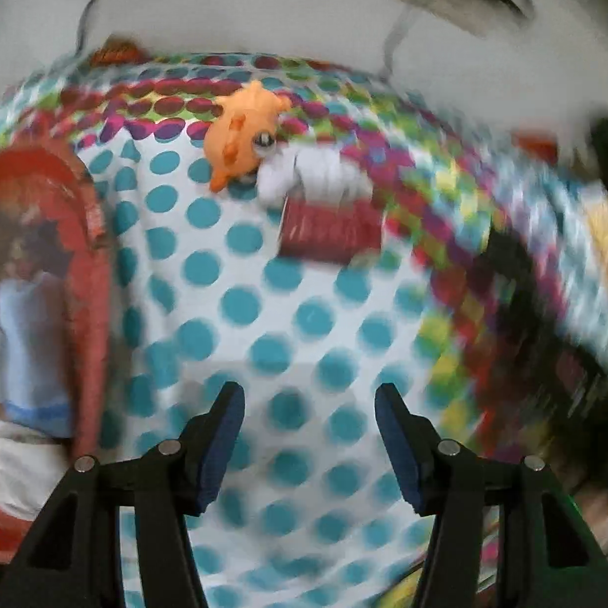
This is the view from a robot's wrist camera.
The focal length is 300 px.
Toward the orange toy animal at (240, 136), how far does the maroon box at (314, 232) need to go in each camera direction: left/right, up/down, forward/back?
[a] left 1.7 in / down 2.3 in / back 0.5 in
[b] right 1.7 in / down 2.3 in / back 0.5 in
[c] right 1.7 in / up 2.3 in / back 0.5 in
[d] left 1.7 in / up 2.3 in / back 0.5 in
d
Hey, can you tell me if the maroon box at (314, 232) is narrower than 0.9 in?
[a] No
[b] Yes
a
